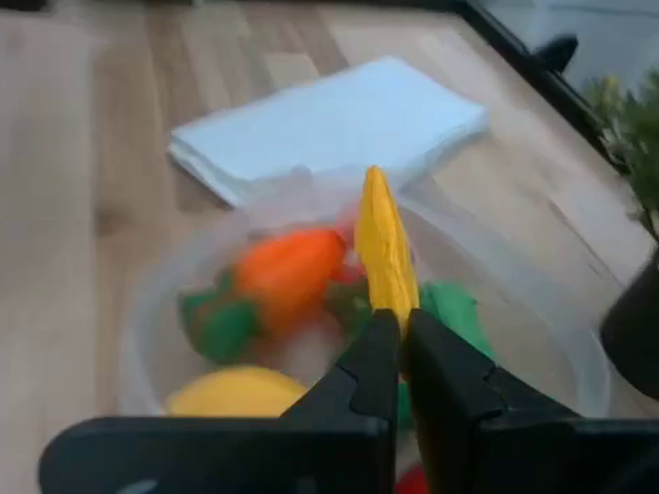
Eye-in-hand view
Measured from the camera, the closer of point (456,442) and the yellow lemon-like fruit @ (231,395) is point (456,442).
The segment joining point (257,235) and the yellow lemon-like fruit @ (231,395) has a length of 10.9 centimetres.
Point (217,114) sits 32.5 centimetres from the camera.
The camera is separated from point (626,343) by 23.0 centimetres.
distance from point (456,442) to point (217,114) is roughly 30.4 centimetres
